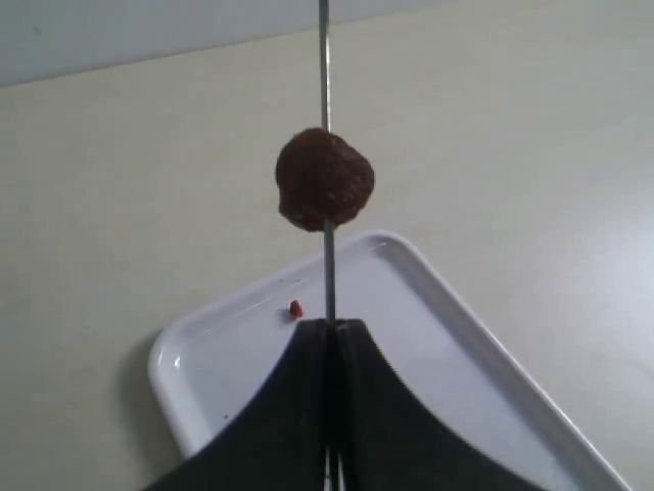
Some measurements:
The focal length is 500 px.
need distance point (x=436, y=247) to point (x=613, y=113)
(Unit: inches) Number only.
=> 11.6
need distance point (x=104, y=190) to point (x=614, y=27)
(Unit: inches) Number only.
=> 25.6
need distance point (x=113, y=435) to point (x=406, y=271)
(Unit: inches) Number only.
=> 8.1
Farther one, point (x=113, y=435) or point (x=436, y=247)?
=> point (x=436, y=247)
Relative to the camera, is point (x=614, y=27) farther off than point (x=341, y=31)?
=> Yes
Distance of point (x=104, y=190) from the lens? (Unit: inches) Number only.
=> 14.4
